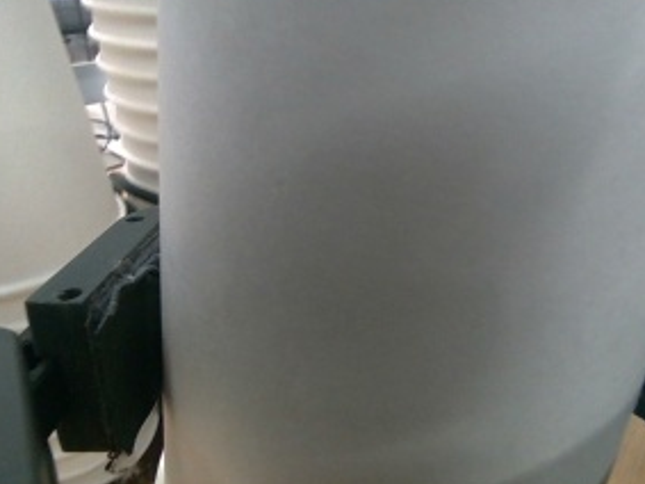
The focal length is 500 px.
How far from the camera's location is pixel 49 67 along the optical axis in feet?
0.538

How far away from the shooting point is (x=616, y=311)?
2.18 inches

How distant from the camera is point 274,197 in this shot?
5.1 centimetres

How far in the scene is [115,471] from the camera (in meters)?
0.237

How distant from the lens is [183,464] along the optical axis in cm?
7.6

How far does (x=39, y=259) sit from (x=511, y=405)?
0.167 m

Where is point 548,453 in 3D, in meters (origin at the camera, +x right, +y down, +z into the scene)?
(0.029, 0.027, 0.061)

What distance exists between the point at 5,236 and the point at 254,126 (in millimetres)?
150

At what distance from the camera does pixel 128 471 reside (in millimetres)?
245

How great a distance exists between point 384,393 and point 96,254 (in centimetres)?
5.4

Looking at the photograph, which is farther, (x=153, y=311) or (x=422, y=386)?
(x=153, y=311)

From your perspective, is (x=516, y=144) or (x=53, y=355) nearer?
(x=516, y=144)

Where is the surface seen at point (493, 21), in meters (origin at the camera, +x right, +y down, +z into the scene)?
(0.015, -0.019, 0.041)

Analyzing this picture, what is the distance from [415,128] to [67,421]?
67 millimetres

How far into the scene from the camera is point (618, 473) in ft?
0.866

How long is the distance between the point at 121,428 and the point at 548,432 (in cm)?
6.2

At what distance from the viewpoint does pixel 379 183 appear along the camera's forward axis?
0.047m

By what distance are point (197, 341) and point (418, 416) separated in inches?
1.16

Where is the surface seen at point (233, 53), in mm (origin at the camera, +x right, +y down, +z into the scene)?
(-9, -18, 48)

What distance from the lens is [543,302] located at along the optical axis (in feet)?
0.169

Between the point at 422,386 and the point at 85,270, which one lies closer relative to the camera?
the point at 422,386
